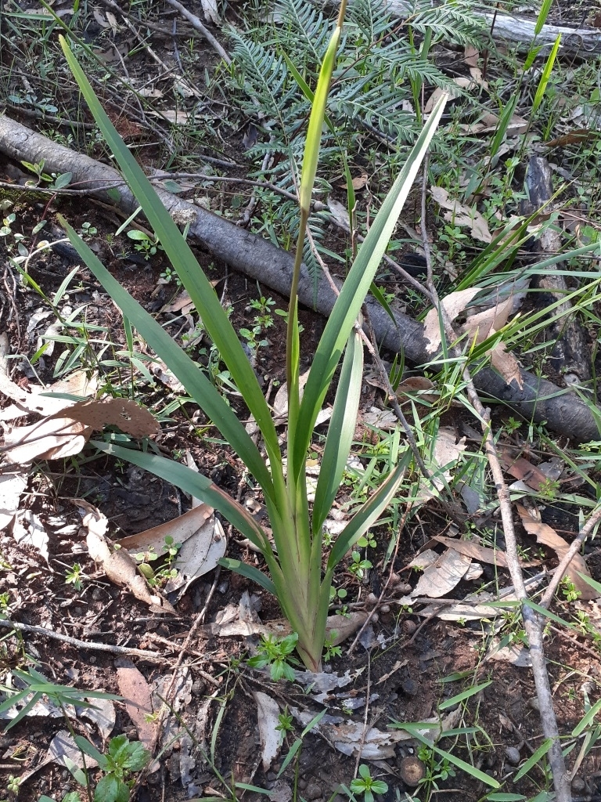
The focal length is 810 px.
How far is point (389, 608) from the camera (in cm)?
75.0
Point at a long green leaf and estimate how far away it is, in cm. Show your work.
Location: (185, 267)
Edges: (62, 39), (280, 460)
Size in the image = sqrt((280 - 62)**2 + (460 - 39)**2) = 474 px
True size ~ 33.7 cm
Distance = focal length * true size / size in the image = 810 * 33.7 / 474 = 57.6 cm
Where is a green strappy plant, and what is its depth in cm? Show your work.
Location: (340, 337)
Edges: (311, 669), (344, 0)
Size in the image = sqrt((344 - 311)**2 + (669 - 0)**2) = 670 px
True size ~ 50.5 cm
Distance = focal length * true size / size in the image = 810 * 50.5 / 670 = 61.1 cm
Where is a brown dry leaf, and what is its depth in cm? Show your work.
Location: (372, 735)
Edges: (295, 717), (452, 727)
Size in the image = sqrt((452 - 295)**2 + (727 - 717)**2) = 157 px
True size ~ 13.2 cm
Distance = focal length * true size / size in the image = 810 * 13.2 / 157 = 68.1 cm
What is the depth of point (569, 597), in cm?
77.0
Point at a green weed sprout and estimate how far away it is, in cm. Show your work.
Location: (276, 656)
Edges: (274, 681), (278, 637)
Size in the image = sqrt((278 - 274)**2 + (681 - 637)**2) = 44 px
True size ~ 3.6 cm
Distance = focal length * true size / size in the image = 810 * 3.6 / 44 = 66.3 cm
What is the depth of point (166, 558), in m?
0.76
